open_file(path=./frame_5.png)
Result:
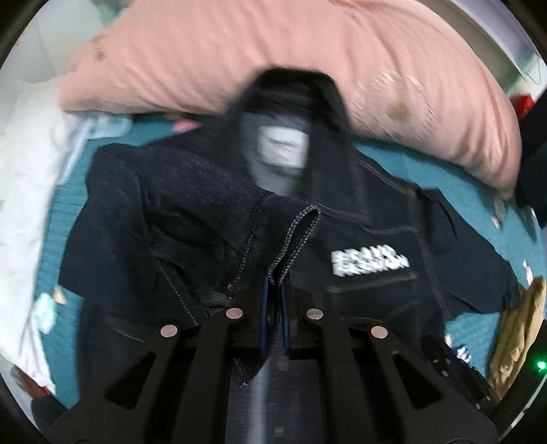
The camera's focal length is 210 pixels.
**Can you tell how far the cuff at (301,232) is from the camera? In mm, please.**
101 millimetres

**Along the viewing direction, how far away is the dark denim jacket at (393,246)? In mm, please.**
222 millimetres

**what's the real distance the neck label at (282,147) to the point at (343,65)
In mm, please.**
133 millimetres

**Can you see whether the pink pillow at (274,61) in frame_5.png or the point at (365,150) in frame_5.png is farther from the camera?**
The point at (365,150) in frame_5.png

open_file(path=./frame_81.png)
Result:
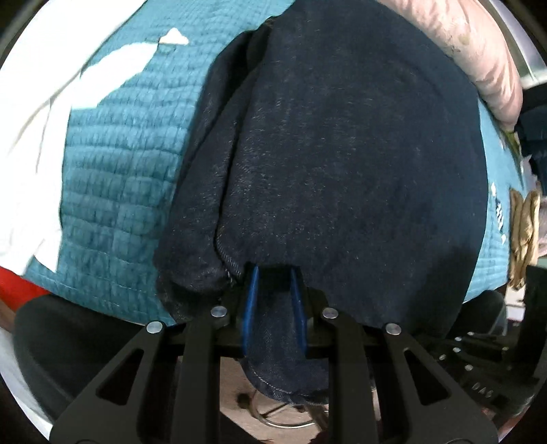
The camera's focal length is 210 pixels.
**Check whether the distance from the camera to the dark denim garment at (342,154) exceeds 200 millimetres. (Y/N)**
N

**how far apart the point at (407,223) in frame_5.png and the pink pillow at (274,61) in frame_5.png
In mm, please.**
263 millimetres

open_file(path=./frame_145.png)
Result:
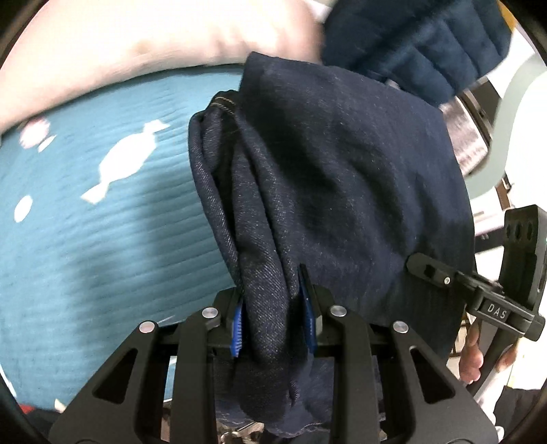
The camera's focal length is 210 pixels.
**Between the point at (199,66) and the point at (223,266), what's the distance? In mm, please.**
436 millimetres

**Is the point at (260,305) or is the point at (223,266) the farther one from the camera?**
The point at (223,266)

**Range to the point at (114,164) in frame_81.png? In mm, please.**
113 millimetres

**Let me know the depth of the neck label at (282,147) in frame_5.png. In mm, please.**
243 millimetres

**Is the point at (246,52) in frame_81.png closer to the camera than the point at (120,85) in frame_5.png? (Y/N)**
Y

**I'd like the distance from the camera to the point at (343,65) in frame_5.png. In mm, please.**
190 millimetres

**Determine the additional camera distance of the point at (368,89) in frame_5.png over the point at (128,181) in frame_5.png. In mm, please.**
44 millimetres

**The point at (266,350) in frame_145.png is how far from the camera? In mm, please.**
87 millimetres

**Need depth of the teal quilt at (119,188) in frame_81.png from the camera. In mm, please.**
113 millimetres

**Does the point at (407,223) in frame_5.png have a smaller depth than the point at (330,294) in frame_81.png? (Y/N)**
N

